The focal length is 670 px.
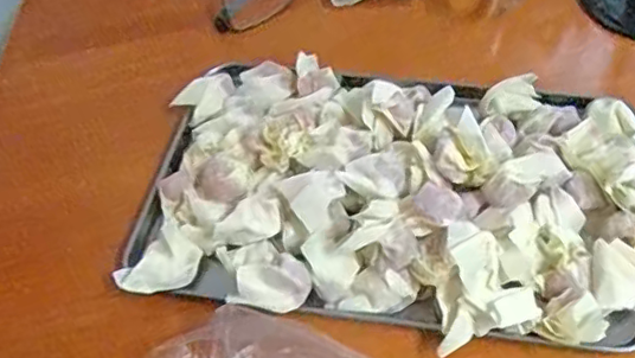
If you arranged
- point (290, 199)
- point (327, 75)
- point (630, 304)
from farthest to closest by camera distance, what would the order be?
1. point (327, 75)
2. point (290, 199)
3. point (630, 304)

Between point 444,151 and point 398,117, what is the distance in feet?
0.16

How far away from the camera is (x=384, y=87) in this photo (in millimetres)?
358

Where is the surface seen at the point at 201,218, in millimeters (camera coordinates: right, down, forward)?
(-59, 20, 359)

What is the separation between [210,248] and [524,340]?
16.4 cm

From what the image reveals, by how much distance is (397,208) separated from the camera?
338 mm

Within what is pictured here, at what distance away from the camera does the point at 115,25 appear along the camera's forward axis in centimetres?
49.0

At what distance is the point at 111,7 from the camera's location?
19.48 inches

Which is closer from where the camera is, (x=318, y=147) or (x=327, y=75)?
(x=318, y=147)

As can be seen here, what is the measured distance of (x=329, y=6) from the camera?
459mm

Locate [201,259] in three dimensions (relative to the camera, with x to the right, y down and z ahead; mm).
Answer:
(-59, 41, 360)

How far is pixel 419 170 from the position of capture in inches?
13.49

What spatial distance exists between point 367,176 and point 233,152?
7.9 cm

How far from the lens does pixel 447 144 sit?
332 mm

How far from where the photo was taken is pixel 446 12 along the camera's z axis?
442mm

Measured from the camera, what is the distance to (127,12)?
49.2cm

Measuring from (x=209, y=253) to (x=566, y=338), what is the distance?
184 mm

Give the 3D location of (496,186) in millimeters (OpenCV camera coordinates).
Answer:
(88, 4, 319)

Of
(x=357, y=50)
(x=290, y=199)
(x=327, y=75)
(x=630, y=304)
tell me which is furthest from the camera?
(x=357, y=50)

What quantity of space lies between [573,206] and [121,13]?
0.34 metres

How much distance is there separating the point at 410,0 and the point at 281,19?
0.299 feet

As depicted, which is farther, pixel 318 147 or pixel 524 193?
pixel 318 147

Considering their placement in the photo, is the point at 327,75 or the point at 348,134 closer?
the point at 348,134
